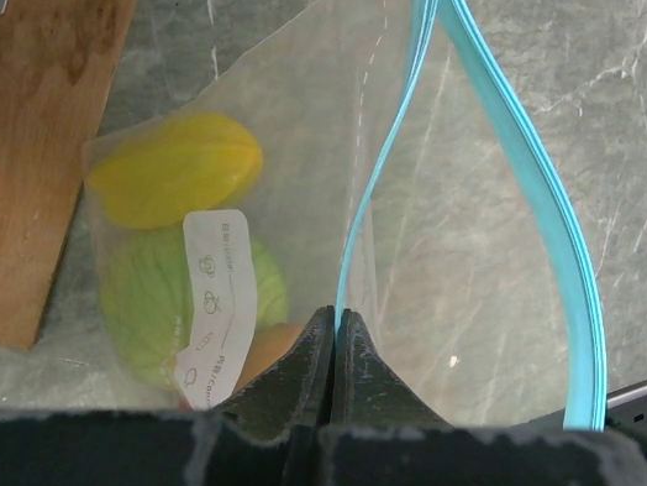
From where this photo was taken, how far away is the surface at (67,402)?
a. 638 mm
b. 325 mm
b
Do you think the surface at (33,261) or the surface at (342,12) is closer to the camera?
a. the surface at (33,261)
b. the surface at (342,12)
a
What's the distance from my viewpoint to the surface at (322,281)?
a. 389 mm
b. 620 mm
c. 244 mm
a
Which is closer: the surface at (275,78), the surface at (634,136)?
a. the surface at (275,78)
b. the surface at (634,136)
a
